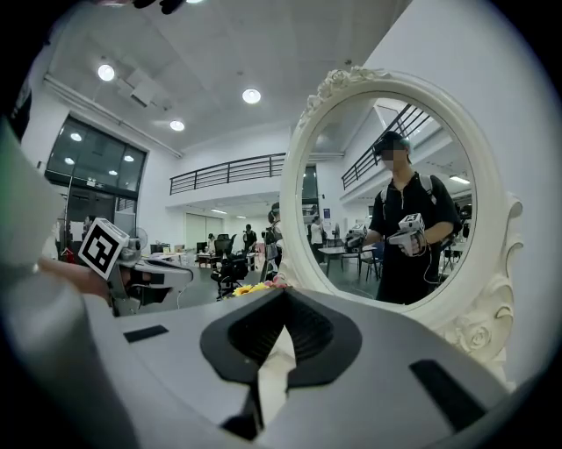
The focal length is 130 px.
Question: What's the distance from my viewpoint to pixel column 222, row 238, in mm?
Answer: 3175mm

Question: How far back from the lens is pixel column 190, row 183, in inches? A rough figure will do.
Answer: 175in

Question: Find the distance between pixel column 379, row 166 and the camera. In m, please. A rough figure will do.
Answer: 3.09m

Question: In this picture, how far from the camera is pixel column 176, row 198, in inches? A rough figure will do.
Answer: 175in

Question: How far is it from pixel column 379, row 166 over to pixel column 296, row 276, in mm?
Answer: 4153mm

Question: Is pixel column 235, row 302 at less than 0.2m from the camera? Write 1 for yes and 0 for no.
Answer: 1

